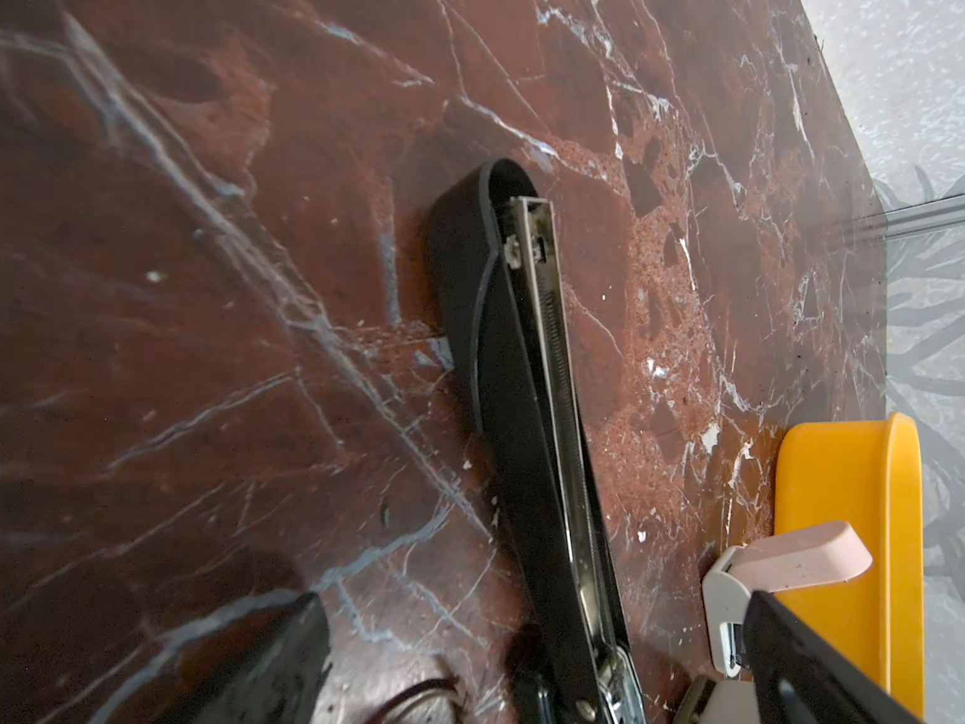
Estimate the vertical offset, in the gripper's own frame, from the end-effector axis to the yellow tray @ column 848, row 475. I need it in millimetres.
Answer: Down: 82 mm
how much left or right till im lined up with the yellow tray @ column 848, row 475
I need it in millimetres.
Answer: Right: 197 mm
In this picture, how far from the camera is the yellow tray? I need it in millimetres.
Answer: Around 262 mm
